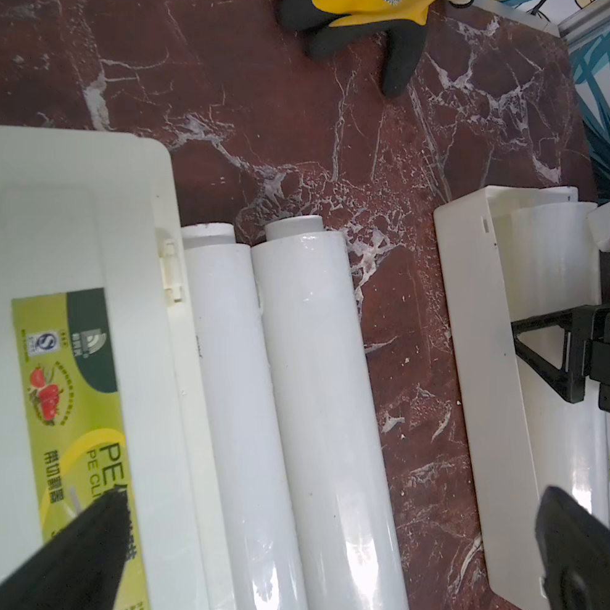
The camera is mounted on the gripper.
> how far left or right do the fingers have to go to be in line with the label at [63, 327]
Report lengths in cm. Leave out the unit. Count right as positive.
-10.1
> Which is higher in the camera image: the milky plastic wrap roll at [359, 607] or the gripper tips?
The gripper tips
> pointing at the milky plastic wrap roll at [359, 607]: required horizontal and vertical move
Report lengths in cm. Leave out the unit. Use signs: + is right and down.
(1.7, 19.3)
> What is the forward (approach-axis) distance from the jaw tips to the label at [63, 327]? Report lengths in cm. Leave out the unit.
6.8
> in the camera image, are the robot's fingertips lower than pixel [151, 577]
No
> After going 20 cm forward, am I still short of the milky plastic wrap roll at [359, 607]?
No
